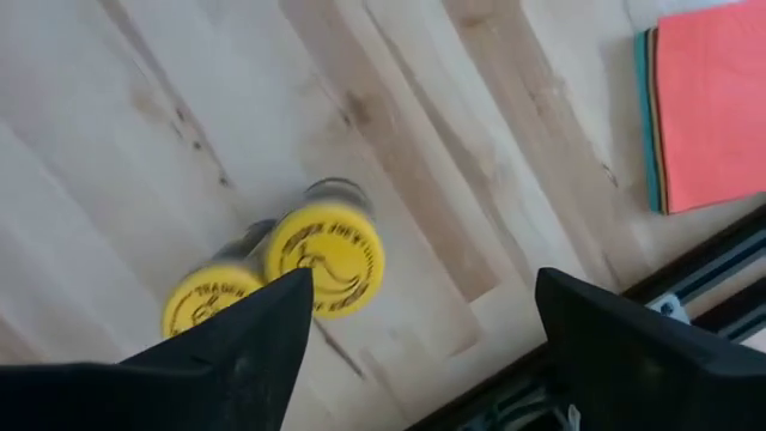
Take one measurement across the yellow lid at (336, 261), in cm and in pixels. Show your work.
Real size ≈ 4.9 cm
Edges: (281, 220), (376, 291)
Size in pixels = √((376 - 281)² + (291 - 220)²) = 119 px
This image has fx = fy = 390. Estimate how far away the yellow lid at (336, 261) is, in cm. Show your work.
Depth = focal length · real size / size in pixels = 390 · 4.9 / 119 = 16.1 cm
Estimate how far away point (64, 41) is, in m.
0.228
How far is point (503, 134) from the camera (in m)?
0.265
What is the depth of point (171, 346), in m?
0.063
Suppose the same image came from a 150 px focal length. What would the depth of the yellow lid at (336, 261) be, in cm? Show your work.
Depth = focal length · real size / size in pixels = 150 · 4.9 / 119 = 6.2 cm
